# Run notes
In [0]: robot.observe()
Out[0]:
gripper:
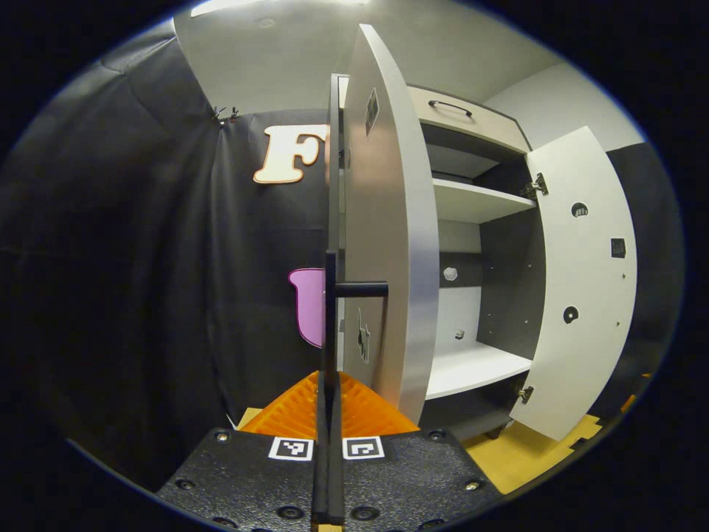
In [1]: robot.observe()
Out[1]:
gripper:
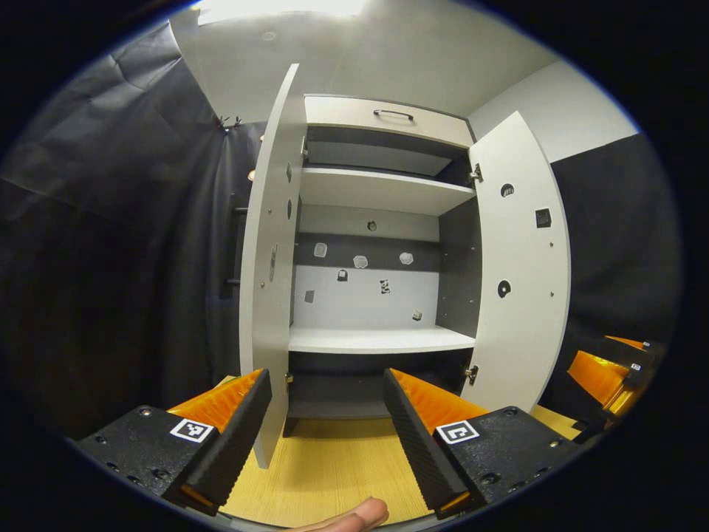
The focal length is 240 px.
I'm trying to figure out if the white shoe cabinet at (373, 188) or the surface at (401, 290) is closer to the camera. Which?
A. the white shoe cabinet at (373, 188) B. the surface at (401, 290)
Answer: A.
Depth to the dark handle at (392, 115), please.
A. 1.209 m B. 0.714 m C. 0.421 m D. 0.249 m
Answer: D.
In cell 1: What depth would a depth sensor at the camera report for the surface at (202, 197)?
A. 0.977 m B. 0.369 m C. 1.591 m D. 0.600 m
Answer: B.
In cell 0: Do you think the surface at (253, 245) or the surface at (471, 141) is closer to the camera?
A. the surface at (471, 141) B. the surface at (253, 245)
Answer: A.
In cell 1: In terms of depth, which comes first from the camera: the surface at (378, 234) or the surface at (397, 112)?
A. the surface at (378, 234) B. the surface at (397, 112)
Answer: B.
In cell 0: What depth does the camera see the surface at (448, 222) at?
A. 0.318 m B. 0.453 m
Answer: A.
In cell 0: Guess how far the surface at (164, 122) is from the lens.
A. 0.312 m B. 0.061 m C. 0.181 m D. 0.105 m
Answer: C.
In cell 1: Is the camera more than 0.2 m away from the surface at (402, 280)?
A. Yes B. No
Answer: A.
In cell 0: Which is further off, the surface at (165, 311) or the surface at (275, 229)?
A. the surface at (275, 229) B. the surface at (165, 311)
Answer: A.
